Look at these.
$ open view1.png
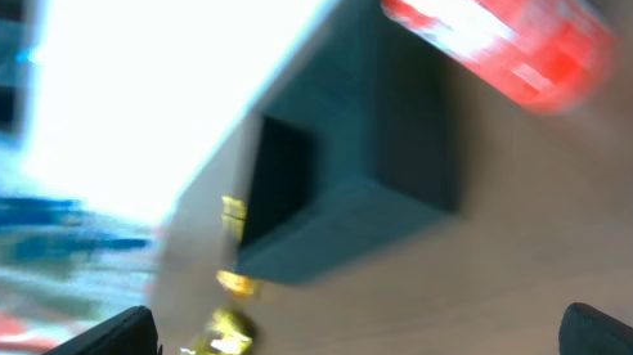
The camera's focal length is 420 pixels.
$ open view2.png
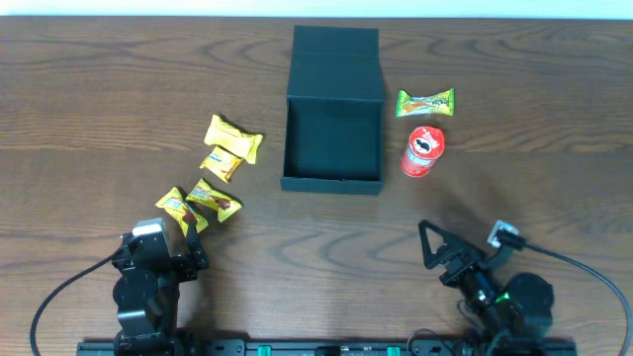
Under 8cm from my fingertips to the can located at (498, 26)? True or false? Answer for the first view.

False

